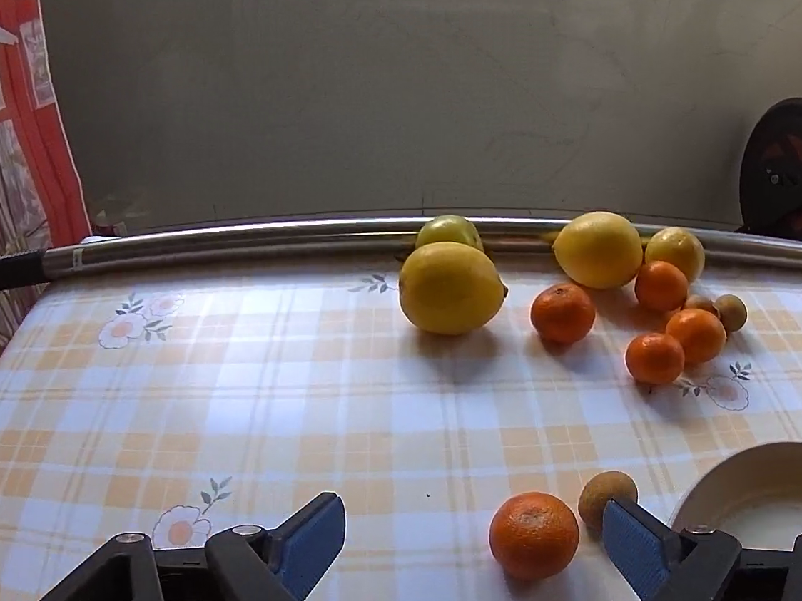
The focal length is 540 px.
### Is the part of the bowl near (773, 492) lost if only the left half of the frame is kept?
Yes

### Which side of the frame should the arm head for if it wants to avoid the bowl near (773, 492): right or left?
Left

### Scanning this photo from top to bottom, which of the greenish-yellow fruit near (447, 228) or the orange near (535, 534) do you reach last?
The orange

